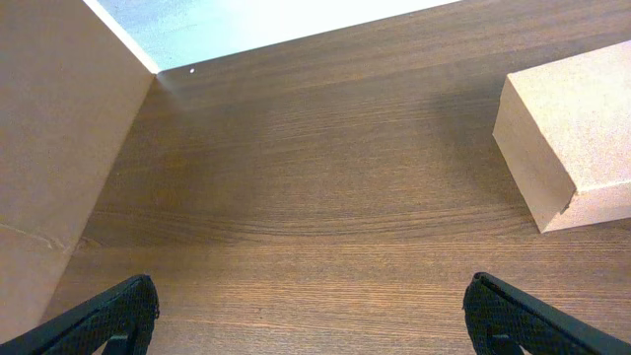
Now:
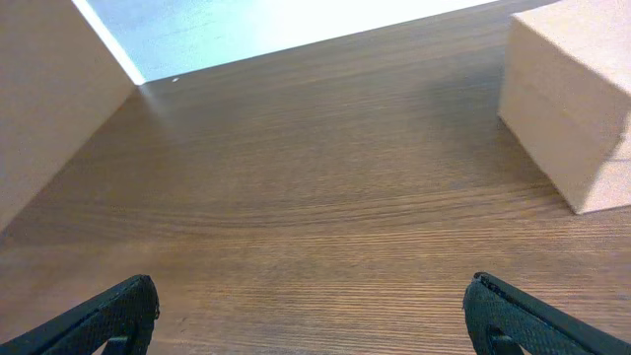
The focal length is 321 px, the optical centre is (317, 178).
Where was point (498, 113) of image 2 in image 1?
[492, 134]
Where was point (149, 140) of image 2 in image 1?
[184, 143]
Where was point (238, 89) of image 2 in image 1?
[257, 87]
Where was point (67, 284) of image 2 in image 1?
[157, 281]
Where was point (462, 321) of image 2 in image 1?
[456, 312]
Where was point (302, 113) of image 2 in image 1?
[323, 122]
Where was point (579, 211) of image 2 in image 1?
[542, 230]
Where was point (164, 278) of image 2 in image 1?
[234, 278]
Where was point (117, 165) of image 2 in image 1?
[162, 169]
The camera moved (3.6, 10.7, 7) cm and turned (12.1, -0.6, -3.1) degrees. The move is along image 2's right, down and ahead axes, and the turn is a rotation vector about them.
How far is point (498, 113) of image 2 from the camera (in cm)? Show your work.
Same point in image 1: (492, 134)
Lens distortion: small
Without the rotation = (492, 134) rotated by (-12.1, 0.6, 3.1) degrees = (496, 212)
Shift in y = 212 − 113 = 99 px
Pixels from centre = 212 − 178 = 34 px
Depth = (focal length × move down − pixels from centre × move ahead) / shift = (321 × 10.7 − 34 × 7) / 99 = (3434.7 − 238) / 99 = 3196.7 / 99 = 32.3 cm
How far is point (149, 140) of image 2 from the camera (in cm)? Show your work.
Same point in image 1: (184, 143)
Lens distortion: small
Without the rotation = (184, 143) rotated by (-12.1, 0.6, 3.1) degrees = (189, 204)
Shift in y = 204 − 140 = 64 px
Pixels from centre = 204 − 178 = 26 px
Depth = (focal length × move down − pixels from centre × move ahead) / shift = (321 × 10.7 − 26 × 7) / 64 = (3434.7 − 182) / 64 = 3252.7 / 64 = 50.8 cm
